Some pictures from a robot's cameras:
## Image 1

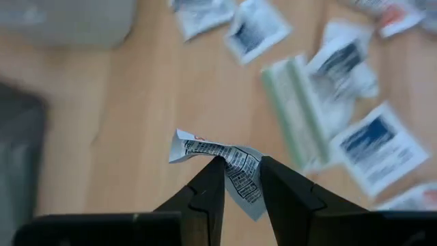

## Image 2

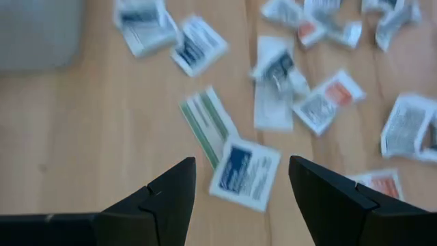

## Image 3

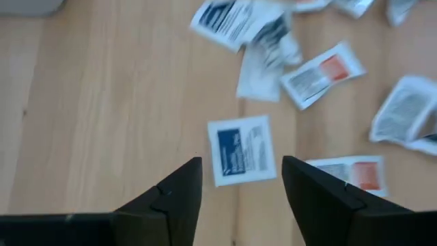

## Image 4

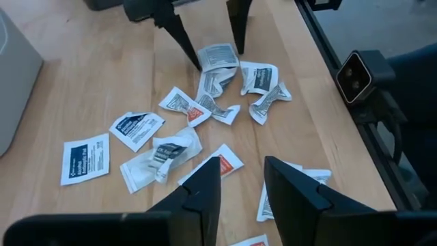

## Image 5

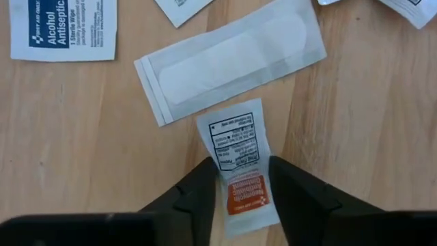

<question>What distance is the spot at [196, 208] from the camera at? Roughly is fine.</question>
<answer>approximately 62 millimetres</answer>
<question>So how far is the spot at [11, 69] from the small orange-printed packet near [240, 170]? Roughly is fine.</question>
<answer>approximately 121 millimetres</answer>
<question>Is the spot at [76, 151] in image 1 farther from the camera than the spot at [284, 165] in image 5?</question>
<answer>yes</answer>
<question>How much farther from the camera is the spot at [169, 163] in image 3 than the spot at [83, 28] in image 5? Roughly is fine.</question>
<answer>74 millimetres</answer>
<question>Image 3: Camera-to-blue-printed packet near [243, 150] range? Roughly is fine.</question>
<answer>approximately 177 millimetres</answer>
